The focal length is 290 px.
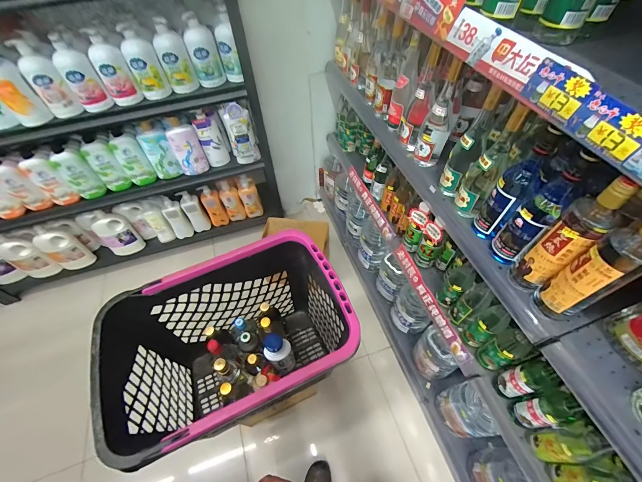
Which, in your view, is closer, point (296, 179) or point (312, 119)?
point (312, 119)

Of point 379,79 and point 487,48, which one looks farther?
point 379,79

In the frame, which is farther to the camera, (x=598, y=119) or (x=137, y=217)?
(x=137, y=217)

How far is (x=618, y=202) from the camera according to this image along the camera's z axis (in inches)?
15.84

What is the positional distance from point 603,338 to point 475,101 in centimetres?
58.3

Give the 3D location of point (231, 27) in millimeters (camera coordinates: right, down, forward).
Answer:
(-280, -666, 907)

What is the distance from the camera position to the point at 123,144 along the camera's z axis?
111.1 centimetres

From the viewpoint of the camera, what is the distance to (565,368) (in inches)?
20.52

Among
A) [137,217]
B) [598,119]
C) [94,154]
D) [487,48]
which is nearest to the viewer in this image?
[598,119]

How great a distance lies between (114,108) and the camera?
3.189ft

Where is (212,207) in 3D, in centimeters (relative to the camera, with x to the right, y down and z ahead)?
(-56.7, -17.7, 151.9)

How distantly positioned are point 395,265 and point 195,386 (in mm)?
841

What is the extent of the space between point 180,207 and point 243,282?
794 millimetres

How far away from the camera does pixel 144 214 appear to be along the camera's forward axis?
1481 millimetres

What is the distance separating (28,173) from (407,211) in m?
1.352

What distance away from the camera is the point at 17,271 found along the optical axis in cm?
140.8

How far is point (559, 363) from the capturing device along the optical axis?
52.8cm

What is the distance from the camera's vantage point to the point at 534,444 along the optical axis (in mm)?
685

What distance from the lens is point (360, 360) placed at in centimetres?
128.6

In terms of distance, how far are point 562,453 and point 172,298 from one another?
38.19 inches

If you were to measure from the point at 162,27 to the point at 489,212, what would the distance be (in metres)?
1.049

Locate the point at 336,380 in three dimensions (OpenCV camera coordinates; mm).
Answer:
(67, 603, 1256)

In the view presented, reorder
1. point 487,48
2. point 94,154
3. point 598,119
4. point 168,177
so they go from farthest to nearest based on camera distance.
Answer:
point 168,177
point 94,154
point 487,48
point 598,119
